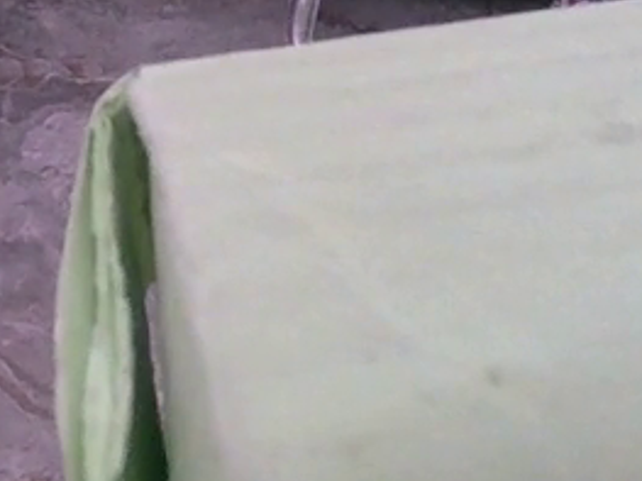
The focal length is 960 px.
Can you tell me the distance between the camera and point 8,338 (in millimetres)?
282

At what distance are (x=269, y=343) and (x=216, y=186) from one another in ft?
0.051

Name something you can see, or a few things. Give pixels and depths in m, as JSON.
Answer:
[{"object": "top panel", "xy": [528, 352], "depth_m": 0.070}]

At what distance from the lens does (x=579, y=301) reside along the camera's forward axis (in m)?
0.073

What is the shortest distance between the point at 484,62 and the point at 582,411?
3.6 cm

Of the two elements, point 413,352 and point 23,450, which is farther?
point 23,450

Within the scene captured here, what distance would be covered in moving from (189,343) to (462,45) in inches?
1.61

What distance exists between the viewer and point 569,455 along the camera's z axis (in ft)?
0.213

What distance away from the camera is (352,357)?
0.068 m

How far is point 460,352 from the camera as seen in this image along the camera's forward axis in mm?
69

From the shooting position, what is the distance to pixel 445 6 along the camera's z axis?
14.25 inches

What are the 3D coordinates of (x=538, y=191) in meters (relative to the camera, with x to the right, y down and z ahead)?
(0.017, -0.004, 0.080)

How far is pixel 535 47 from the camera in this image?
9.3 cm

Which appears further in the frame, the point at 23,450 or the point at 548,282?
the point at 23,450

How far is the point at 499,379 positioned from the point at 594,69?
36 millimetres

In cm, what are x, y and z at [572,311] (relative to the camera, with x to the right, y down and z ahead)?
(1.8, 0.5, 7.3)

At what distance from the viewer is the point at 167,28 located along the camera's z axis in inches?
12.94
